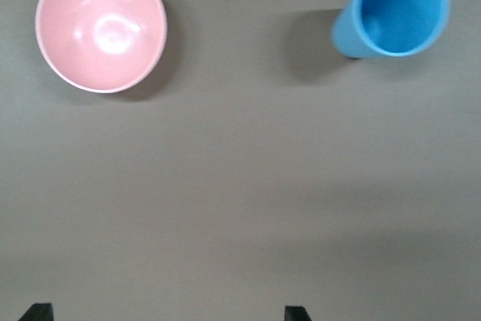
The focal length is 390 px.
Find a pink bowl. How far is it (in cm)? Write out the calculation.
Position in the image: (100, 25)
Opposite edges: (35, 25), (166, 25)
Apparent size = 166 − 35 = 131 px
True size ≈ 13.6 cm
Distance from the camera = focal length × true size ÷ apparent size = 390 × 13.6 ÷ 131 = 40.5 cm
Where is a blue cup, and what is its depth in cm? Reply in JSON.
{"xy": [394, 17], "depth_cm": 41.7}
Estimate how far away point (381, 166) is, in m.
0.473
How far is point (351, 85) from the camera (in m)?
0.461
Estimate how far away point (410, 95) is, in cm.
46.1
